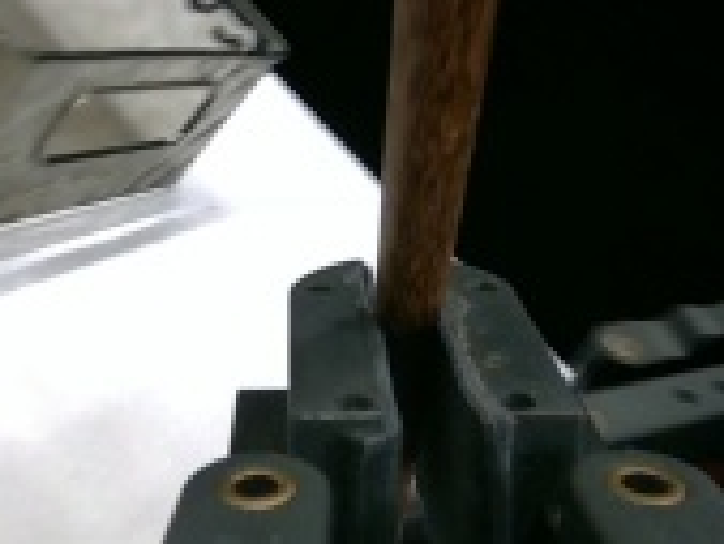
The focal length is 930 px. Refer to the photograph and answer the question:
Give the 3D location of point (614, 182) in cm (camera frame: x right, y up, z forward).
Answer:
(28.5, 10.2, 107.1)

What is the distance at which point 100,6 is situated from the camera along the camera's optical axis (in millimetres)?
395

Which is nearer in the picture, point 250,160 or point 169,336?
point 169,336

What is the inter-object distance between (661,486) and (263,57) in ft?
0.979

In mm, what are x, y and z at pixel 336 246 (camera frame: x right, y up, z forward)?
(-13, 12, 452)

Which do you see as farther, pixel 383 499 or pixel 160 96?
pixel 160 96

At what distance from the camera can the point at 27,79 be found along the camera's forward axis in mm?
247

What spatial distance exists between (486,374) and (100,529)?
19.5 centimetres

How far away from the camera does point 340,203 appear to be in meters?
0.488

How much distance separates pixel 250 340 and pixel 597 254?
813 millimetres

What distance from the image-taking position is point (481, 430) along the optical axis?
7.7cm

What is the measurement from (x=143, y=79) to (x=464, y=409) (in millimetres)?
235

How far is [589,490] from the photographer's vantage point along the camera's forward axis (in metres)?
0.069

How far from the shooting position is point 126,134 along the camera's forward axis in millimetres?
320

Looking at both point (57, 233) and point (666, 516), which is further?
point (57, 233)

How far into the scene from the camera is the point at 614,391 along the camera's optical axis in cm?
17.6

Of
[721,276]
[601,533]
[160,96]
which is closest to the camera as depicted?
[601,533]

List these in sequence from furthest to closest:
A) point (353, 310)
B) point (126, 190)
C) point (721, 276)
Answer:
point (721, 276) → point (126, 190) → point (353, 310)

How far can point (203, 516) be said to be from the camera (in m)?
0.065

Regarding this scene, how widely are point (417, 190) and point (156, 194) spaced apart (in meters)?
0.311

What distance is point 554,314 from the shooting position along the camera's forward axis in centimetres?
114.5

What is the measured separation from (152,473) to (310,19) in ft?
2.856

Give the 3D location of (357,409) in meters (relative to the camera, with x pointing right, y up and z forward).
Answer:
(0.000, -0.012, 0.079)
